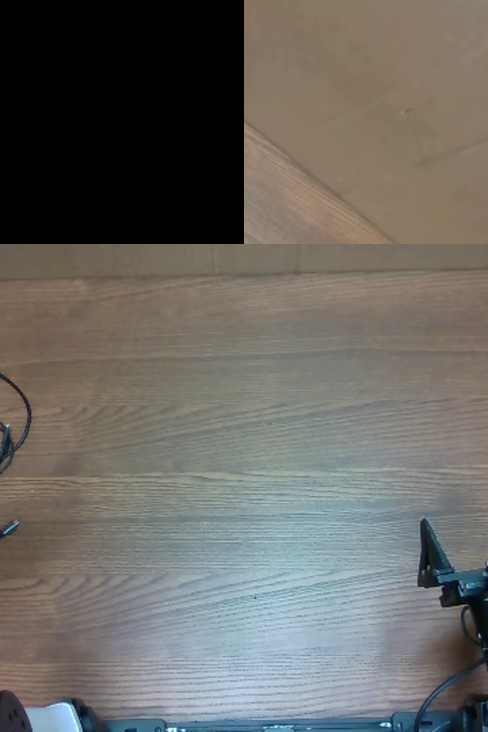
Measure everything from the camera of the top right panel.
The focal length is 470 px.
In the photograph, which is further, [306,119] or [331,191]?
[331,191]

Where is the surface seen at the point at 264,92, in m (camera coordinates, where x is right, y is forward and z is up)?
(-0.151, 0.680, 0.045)

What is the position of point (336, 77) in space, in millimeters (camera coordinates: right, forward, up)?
(-42, 637, 59)

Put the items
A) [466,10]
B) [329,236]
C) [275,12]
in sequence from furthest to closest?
[329,236] > [275,12] > [466,10]

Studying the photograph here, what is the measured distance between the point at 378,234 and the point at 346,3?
0.471m

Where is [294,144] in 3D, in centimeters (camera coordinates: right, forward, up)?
(-11.7, 75.4, -3.7)

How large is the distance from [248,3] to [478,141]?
1.180 ft

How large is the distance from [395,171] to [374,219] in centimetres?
14.6

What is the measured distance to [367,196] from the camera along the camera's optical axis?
0.817 metres

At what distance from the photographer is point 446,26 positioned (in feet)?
1.825

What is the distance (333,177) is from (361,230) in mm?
121

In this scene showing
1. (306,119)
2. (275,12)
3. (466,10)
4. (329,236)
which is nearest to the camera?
(466,10)

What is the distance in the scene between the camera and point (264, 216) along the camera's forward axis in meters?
0.688

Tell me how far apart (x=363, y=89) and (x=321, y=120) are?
94 mm

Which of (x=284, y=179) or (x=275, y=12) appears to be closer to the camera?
(x=275, y=12)

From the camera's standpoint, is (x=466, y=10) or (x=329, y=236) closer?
(x=466, y=10)

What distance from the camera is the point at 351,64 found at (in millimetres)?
617

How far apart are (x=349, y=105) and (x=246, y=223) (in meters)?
0.228

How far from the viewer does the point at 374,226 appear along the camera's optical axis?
2.862 feet

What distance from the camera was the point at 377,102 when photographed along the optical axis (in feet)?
2.156

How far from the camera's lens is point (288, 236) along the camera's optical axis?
2.330 feet

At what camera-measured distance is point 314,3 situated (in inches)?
22.07

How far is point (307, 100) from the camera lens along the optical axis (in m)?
0.677
